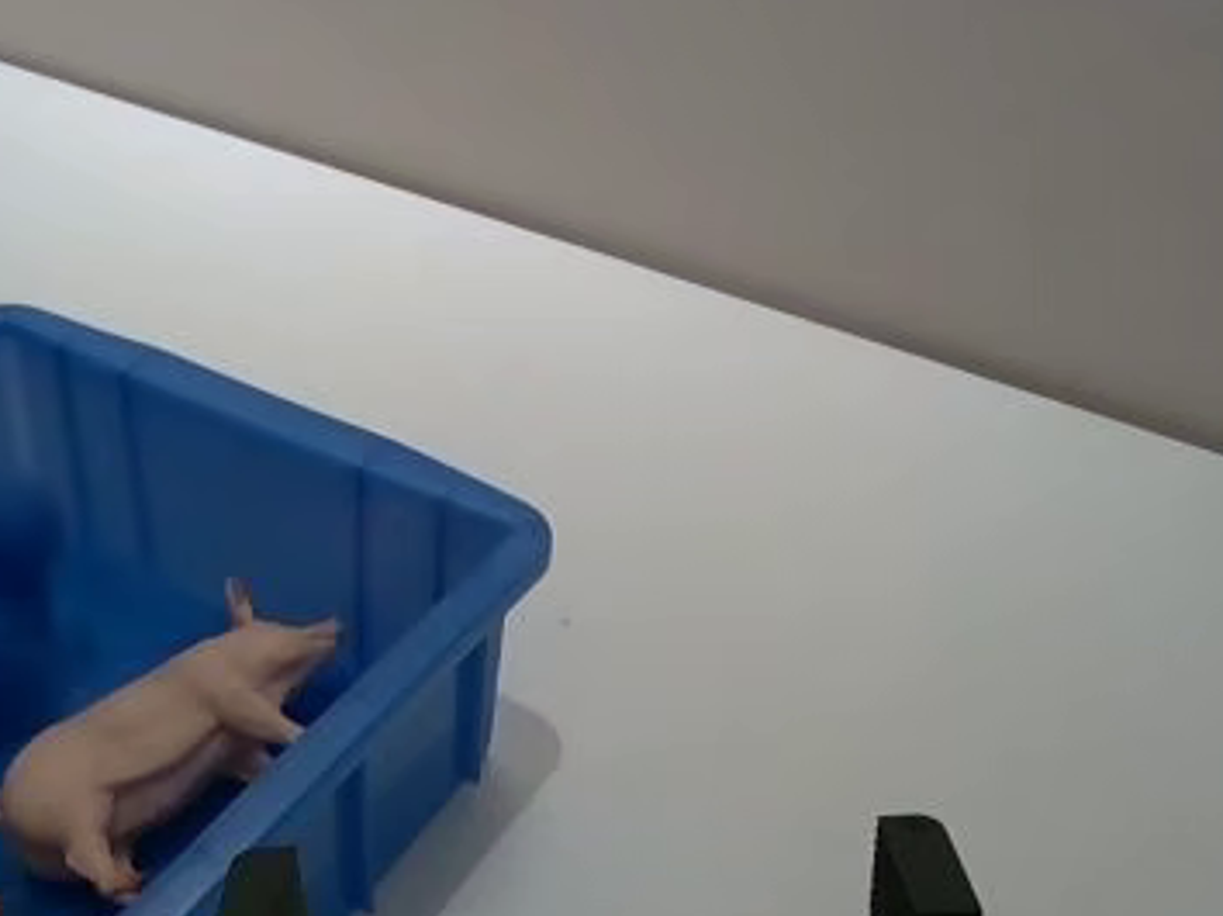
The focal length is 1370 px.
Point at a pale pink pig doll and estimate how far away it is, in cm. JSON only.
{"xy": [129, 762], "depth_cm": 30.1}
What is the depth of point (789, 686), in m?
0.382
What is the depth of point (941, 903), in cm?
15.5
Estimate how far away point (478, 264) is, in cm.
56.5
